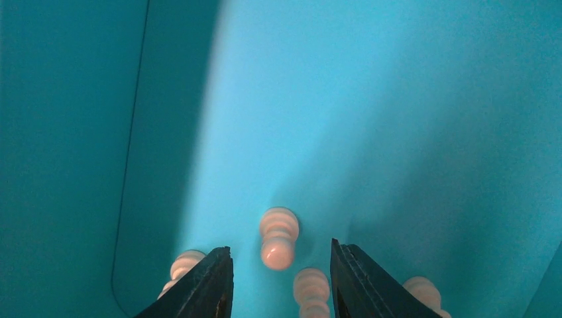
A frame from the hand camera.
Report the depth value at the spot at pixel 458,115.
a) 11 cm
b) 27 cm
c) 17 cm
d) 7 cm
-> a
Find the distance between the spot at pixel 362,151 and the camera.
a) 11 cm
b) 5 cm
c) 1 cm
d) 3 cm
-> a
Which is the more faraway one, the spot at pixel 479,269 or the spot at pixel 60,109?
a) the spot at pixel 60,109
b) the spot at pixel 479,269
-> b
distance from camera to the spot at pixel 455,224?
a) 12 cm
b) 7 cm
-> a
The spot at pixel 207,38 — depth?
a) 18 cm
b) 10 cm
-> b
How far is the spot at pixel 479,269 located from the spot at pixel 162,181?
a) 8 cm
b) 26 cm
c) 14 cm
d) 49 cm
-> c
